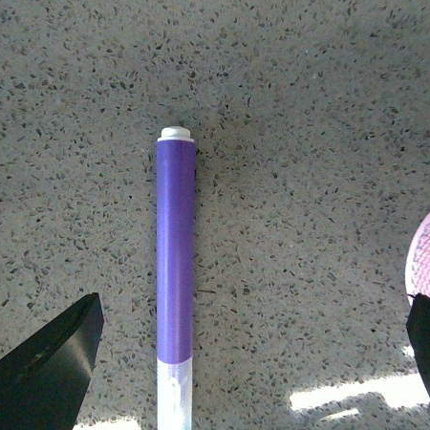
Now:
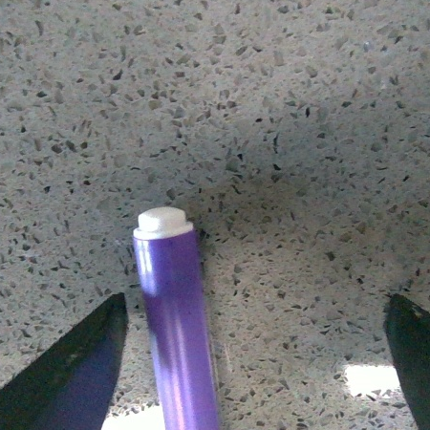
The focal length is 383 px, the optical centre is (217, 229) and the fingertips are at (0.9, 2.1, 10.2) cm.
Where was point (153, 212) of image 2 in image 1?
[171, 127]
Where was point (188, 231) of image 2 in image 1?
[191, 142]
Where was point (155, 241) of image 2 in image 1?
[170, 141]
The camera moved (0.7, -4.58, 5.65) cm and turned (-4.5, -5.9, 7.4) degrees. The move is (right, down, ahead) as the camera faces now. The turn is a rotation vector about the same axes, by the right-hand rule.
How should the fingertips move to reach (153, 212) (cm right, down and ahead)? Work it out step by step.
In image 1: (171, 127)
Lens distortion: small
Without the rotation = (171, 127) rotated by (4.5, 5.9, -7.4) degrees = (195, 100)
Parallax in y = 100 - 212 = -112 px
Pixels from centre = 100 - 229 = -129 px
Depth = (focal length * move down - pixels from centre * move ahead) / parallax = (383 * (-4.58) - (-129) * 5.65) / (-112) = (-1754.14 - (-728.85)) / (-112) = -1025.29 / (-112) = 9.2 cm
Right of the camera = (x - centre x) * depth / focal length = (153 - 217) * 9.2 / 383 = -1.5 cm
Down from the camera = (y - centre y) * depth / focal length = (212 - 229) * 9.2 / 383 = -0.4 cm
From the fingertips = (right, down, depth) - fingertips = (-1.5, -0.4, 9.2) - (0.9, 2.1, 10.2) = (-2.4, -2.5, -1.0) cm
Between the fingers? no
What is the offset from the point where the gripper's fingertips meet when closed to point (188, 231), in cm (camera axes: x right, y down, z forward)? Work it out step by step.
In image 1: (191, 142)
Lens distortion: small
Without the rotation = (191, 142) rotated by (4.5, 5.9, -7.4) degrees = (217, 112)
Parallax in y = 112 - 231 = -119 px
Pixels from centre = 112 - 229 = -117 px
Depth = (focal length * move down - pixels from centre * move ahead) / parallax = (383 * (-4.58) - (-117) * 5.65) / (-119) = (-1754.14 - (-661.05)) / (-119) = -1093.09 / (-119) = 9.2 cm
Right of the camera = (x - centre x) * depth / focal length = (188 - 217) * 9.2 / 383 = -0.7 cm
Down from the camera = (y - centre y) * depth / focal length = (231 - 229) * 9.2 / 383 = 0.0 cm
From the fingertips = (right, down, depth) - fingertips = (-0.7, 0.0, 9.2) - (0.9, 2.1, 10.2) = (-1.6, -2.1, -1.0) cm
Between the fingers? no
